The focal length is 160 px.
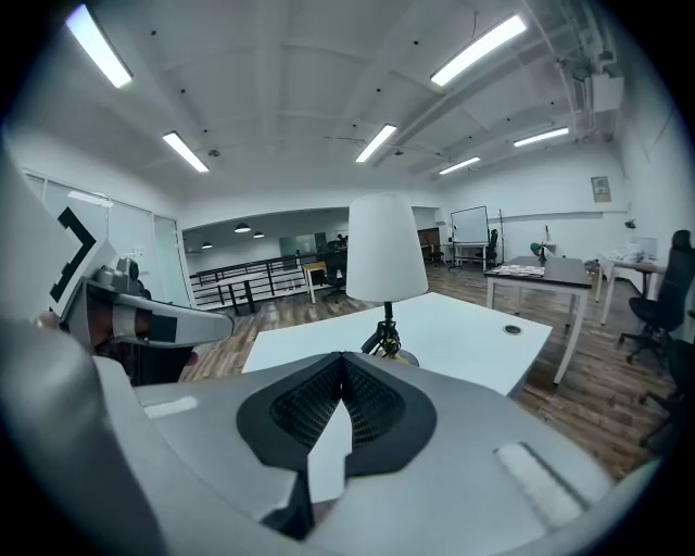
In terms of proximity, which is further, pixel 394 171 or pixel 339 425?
pixel 394 171

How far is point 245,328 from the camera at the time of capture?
227.2 centimetres

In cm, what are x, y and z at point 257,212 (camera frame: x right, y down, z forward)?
(-202.8, -143.4, 341.2)

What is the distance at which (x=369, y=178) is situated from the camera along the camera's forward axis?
13.471 ft

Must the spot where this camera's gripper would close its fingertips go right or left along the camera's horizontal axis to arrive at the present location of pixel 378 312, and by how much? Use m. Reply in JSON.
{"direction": "right", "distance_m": 0.153}

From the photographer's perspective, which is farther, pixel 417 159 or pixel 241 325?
pixel 417 159

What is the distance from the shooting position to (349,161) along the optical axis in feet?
12.522

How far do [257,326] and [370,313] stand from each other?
229.5cm

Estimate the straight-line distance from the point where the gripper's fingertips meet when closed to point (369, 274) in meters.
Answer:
0.164

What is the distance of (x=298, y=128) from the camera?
253.3cm

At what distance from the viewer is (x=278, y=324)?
7.752ft

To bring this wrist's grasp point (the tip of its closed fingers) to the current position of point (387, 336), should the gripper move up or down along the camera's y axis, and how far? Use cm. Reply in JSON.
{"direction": "down", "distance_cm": 7.6}

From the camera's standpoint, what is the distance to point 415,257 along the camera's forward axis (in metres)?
0.256

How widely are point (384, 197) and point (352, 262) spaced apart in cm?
12.1

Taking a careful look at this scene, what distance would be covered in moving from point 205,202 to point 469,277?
21.105 feet

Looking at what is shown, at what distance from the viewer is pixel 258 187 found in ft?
10.889

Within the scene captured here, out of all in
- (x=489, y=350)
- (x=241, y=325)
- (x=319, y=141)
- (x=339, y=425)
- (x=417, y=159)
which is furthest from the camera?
(x=417, y=159)

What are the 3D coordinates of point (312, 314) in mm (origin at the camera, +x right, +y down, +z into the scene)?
(-544, 659, 2609)

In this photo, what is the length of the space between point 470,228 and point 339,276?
3.569 meters

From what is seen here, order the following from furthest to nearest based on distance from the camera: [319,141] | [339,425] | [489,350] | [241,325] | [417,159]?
[417,159]
[319,141]
[241,325]
[489,350]
[339,425]

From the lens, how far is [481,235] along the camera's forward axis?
3271mm

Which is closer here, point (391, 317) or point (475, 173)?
point (391, 317)

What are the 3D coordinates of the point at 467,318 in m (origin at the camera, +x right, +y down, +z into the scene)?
(0.440, 0.161, 0.502)

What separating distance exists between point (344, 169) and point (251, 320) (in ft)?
13.380

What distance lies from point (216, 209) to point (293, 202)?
1851mm

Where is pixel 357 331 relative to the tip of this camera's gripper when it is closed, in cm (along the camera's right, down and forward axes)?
(5.1, 15.4, 46.3)

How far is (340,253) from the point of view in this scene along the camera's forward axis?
288.9 cm
